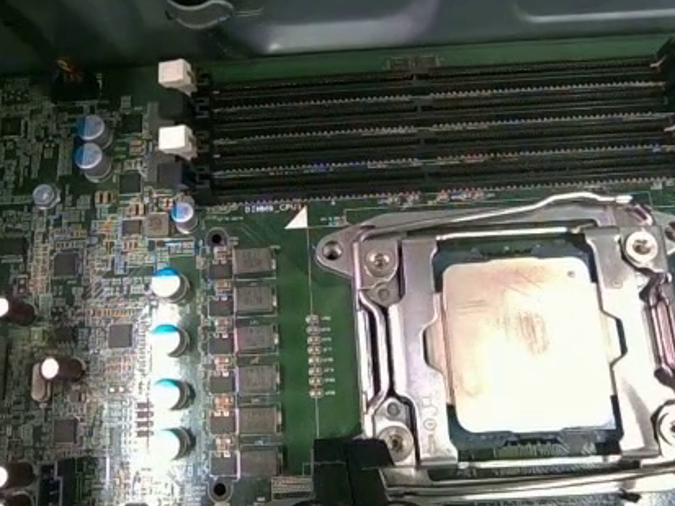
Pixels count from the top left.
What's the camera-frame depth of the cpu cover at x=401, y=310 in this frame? Somewhere near 17.1 cm.
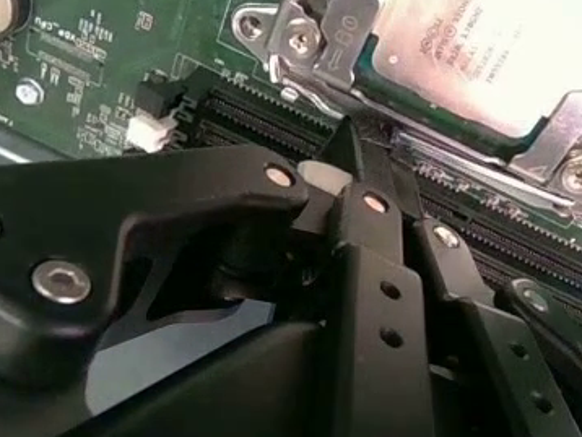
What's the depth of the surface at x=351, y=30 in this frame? Somewhere near 13.4 cm.
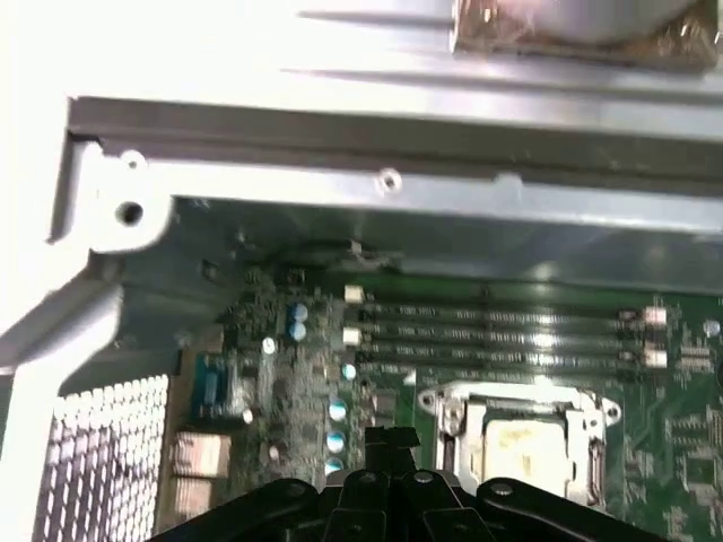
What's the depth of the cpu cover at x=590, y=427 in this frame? Somewhere near 21.9 cm.
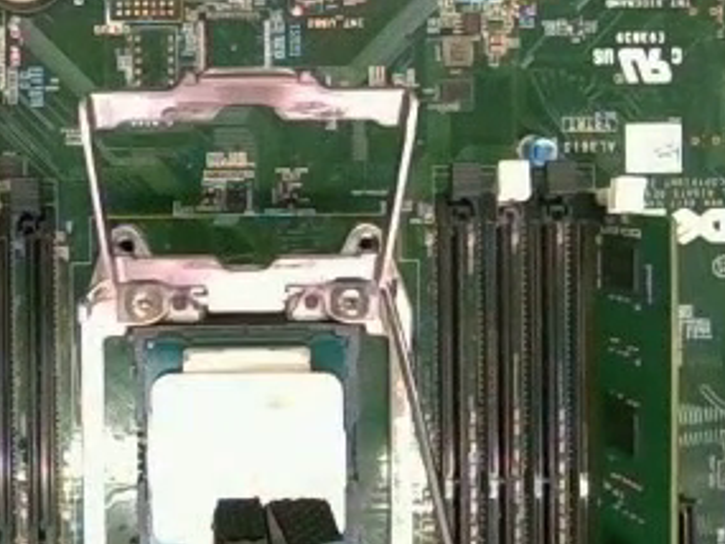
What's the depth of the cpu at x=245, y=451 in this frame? Somewhere near 22.9 cm.
